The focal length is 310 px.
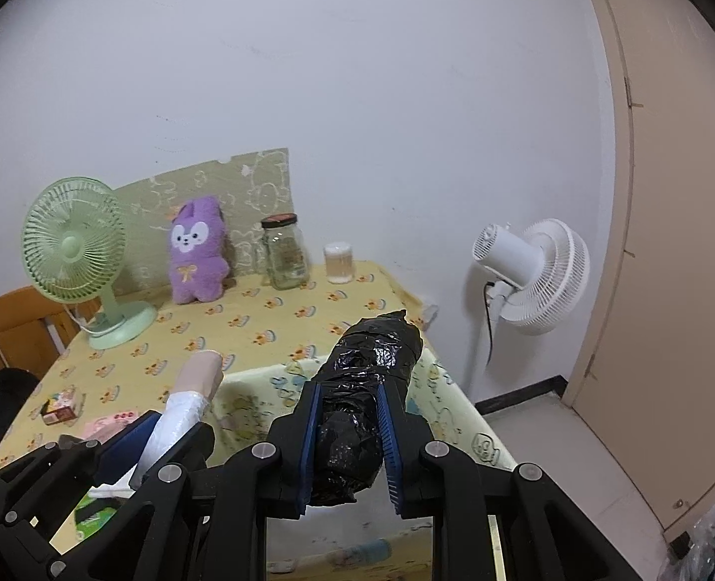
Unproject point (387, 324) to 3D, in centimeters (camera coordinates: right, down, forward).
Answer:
(1.6, 1.8, 15.8)

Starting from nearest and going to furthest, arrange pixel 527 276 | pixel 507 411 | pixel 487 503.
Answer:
pixel 487 503, pixel 527 276, pixel 507 411

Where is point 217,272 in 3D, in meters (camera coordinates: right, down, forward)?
(-0.285, -0.040, 0.587)

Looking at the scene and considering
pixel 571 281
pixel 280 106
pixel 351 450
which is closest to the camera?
pixel 351 450

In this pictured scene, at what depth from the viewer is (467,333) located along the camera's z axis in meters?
0.920

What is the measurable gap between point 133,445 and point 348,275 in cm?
53.8

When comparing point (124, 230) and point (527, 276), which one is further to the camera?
point (527, 276)

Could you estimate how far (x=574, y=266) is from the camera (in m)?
0.531

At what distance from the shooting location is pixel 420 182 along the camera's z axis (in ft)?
2.308

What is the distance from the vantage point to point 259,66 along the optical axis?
1.712ft

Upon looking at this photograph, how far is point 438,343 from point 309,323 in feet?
1.785

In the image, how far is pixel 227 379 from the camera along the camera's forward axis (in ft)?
0.749

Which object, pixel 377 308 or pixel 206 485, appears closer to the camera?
pixel 206 485

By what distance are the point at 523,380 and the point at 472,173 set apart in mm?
861

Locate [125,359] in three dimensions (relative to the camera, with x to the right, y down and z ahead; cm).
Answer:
(-39.8, 11.1, 41.0)

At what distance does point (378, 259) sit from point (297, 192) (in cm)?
25.4

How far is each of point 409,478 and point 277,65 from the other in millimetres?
740

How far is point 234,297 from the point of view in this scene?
60.2cm

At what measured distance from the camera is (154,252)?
2.078ft

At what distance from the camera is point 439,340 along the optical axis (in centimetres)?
90.7

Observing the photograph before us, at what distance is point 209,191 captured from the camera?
61.4 cm

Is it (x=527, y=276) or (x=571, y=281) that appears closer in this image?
(x=571, y=281)

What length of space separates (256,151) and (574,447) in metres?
1.484
